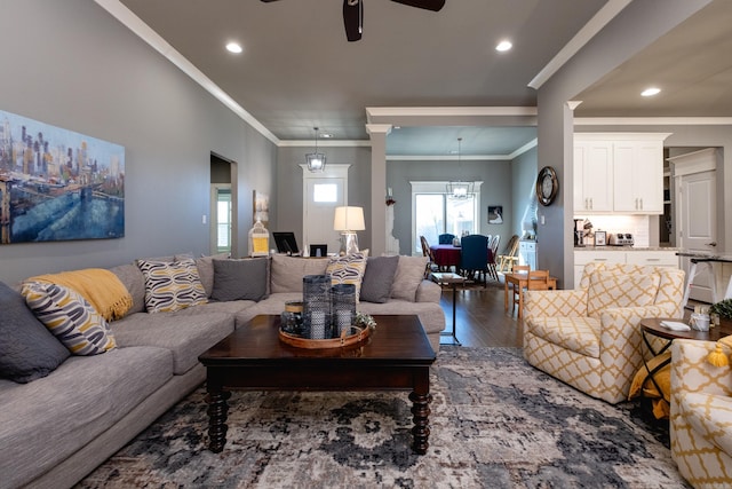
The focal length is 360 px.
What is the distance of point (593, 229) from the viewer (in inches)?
199

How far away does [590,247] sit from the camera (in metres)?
4.27

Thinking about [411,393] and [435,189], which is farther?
[435,189]

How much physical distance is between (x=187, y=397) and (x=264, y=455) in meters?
0.90

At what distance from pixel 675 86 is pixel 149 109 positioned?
559 centimetres

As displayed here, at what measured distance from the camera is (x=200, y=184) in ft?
15.1

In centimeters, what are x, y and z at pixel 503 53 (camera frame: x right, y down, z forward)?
(150, -208, 391)

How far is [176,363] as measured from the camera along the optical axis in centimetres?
209

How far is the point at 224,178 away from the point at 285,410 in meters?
6.55

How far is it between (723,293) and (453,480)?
4.91 meters

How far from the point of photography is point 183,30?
3.47 m

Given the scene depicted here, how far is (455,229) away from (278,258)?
261 inches

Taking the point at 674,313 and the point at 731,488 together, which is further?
the point at 674,313

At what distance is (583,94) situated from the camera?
386 cm

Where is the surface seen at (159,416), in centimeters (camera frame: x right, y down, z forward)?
(-116, 96, 202)

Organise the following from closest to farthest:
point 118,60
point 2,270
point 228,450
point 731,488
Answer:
point 731,488, point 228,450, point 2,270, point 118,60

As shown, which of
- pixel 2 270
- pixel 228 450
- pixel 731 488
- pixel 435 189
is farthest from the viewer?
pixel 435 189

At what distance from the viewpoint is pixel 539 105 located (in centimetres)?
471

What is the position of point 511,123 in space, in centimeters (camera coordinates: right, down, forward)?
(230, -191, 568)

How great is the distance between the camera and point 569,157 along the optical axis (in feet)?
13.2

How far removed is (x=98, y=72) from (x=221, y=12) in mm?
1138

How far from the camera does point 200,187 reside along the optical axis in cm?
460

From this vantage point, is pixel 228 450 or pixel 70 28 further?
pixel 70 28
